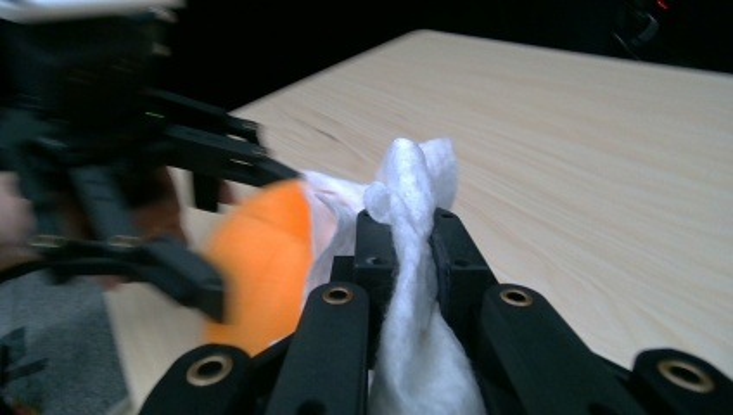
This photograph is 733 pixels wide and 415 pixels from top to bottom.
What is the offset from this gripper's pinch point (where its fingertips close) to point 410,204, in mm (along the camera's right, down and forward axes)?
(2, -7, -20)

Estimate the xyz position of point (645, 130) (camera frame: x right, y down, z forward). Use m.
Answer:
(0.259, -0.071, 0.345)

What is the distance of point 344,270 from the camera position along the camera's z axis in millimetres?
84

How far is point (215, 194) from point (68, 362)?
4.114 feet

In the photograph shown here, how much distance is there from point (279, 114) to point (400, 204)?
457mm

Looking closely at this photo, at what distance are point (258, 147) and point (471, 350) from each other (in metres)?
0.151

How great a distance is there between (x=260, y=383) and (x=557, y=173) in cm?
32.1

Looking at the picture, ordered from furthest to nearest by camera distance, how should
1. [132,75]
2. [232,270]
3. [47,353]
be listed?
[47,353] → [132,75] → [232,270]

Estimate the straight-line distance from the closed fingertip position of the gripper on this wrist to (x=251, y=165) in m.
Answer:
0.100

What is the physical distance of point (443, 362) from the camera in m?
0.070

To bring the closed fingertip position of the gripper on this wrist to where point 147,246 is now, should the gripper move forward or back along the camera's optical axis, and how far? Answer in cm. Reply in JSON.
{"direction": "forward", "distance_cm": 1.9}

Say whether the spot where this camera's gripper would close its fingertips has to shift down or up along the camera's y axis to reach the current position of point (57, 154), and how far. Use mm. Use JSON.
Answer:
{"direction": "up", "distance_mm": 28}

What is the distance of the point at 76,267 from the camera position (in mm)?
129

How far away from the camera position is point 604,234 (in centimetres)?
26.3

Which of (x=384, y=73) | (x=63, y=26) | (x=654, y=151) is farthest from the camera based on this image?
(x=384, y=73)

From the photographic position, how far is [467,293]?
75 mm

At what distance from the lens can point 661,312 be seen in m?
0.213

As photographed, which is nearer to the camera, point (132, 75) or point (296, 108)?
point (132, 75)

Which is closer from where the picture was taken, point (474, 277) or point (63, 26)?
point (474, 277)

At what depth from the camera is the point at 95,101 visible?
0.163 metres

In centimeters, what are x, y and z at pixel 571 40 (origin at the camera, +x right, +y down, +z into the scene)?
(84.7, -68.8, 154.0)

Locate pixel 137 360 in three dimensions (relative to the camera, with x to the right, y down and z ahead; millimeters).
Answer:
(-153, 102, 249)

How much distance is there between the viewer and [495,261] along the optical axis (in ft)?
0.855

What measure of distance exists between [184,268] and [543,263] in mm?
223

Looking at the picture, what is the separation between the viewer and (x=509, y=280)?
0.818 ft

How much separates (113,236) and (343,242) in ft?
0.294
